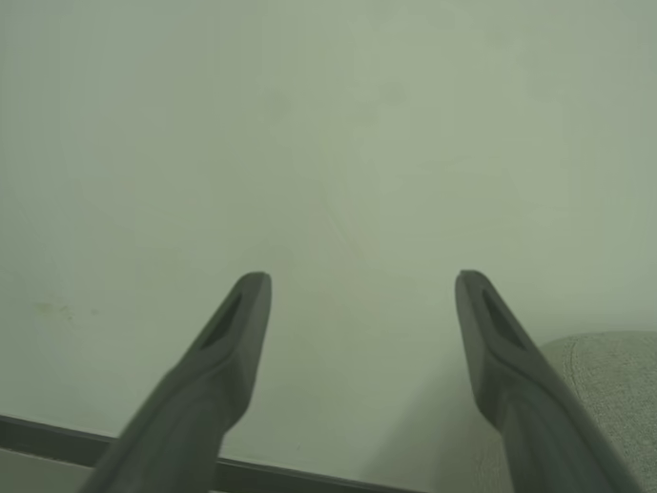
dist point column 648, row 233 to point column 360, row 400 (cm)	28
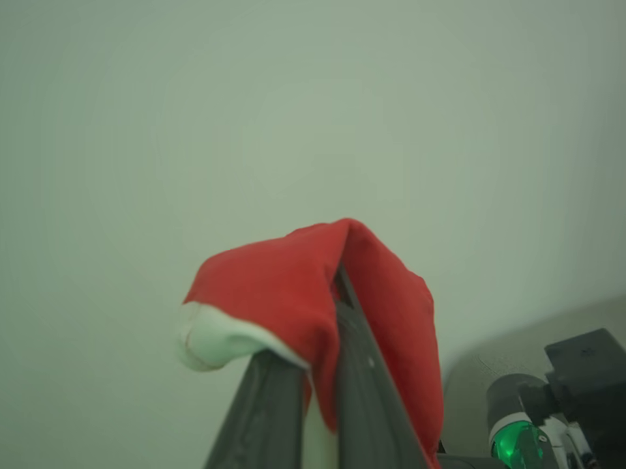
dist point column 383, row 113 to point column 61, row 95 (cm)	41
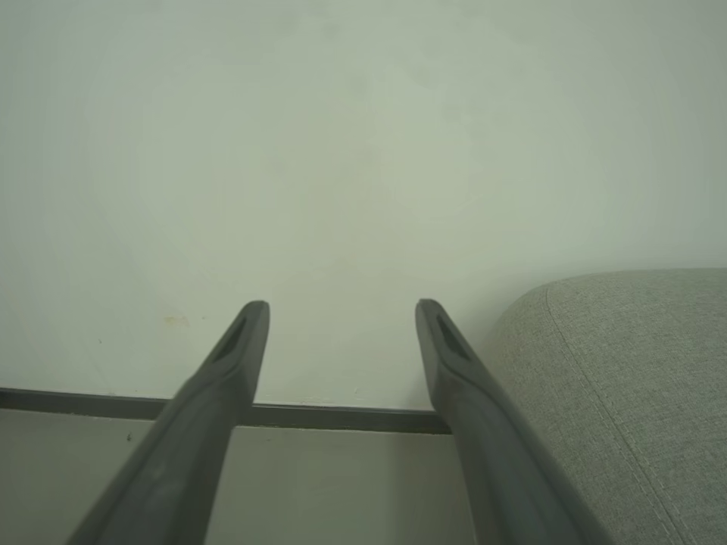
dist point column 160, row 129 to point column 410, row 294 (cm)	31
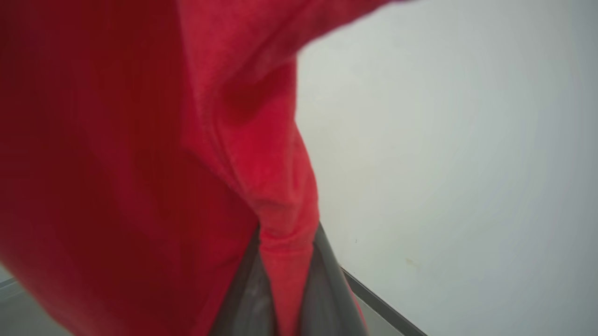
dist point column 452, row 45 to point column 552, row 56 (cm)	11
